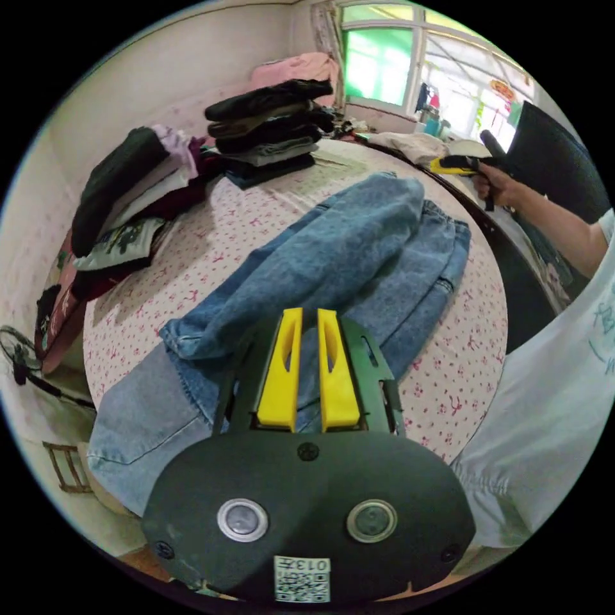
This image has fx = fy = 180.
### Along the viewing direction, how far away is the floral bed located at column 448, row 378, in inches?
9.1

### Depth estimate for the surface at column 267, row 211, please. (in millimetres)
394

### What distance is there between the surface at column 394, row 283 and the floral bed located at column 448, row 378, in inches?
7.1

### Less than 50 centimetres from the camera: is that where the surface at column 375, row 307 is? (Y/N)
Y

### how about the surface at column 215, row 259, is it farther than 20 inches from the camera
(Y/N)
N

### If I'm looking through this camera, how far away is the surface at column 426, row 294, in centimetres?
25.5

